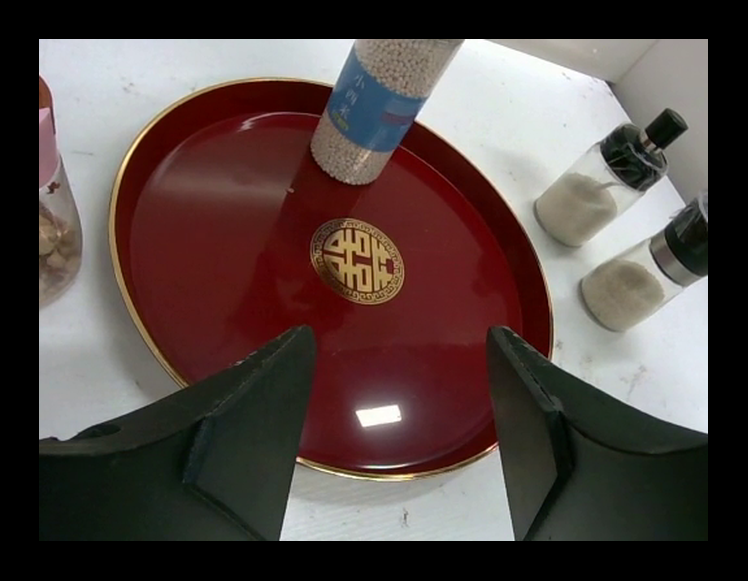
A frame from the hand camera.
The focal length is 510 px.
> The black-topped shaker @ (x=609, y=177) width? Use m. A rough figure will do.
0.06
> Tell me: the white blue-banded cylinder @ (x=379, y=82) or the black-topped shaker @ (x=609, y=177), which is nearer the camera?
white blue-banded cylinder
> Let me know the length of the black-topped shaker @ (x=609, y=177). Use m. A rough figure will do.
0.14
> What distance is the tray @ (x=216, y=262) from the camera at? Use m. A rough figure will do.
0.30
